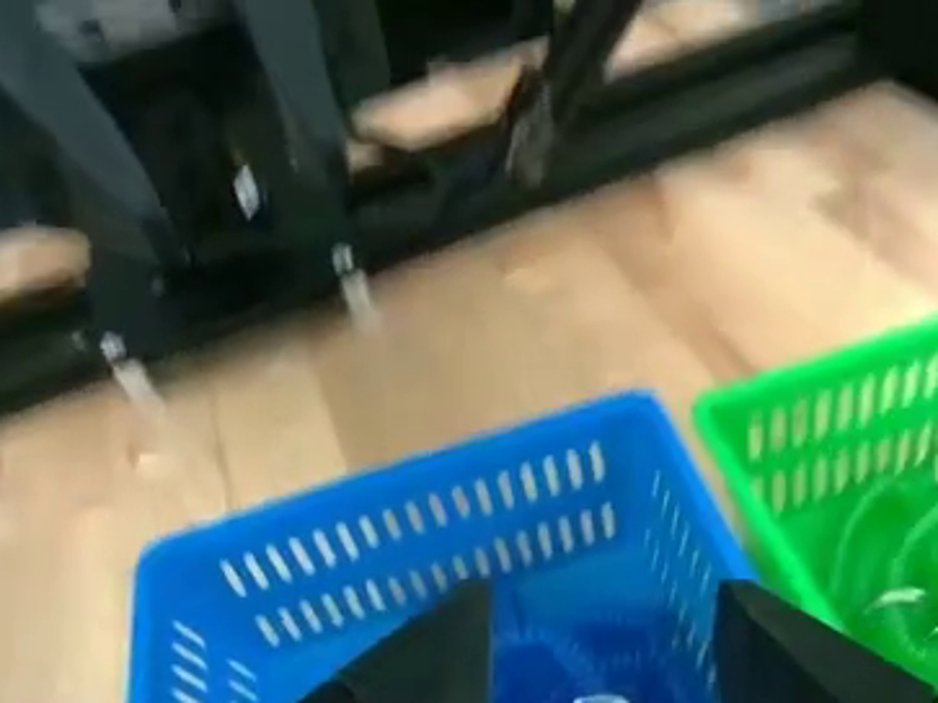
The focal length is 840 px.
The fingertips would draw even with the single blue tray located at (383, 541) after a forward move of 12.9 cm.
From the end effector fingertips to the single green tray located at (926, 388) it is 18.2 cm.
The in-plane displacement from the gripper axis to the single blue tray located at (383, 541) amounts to 5.1 cm left and 4.8 cm down.
